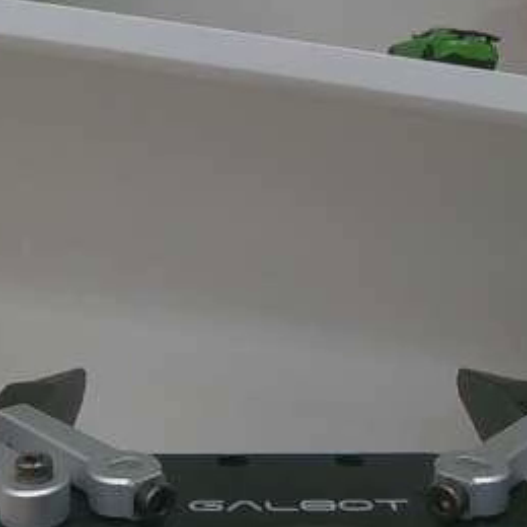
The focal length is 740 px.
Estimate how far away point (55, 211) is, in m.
0.560
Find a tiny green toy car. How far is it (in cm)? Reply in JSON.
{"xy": [444, 45], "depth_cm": 37.0}
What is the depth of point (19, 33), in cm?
34.7
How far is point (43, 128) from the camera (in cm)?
55.4
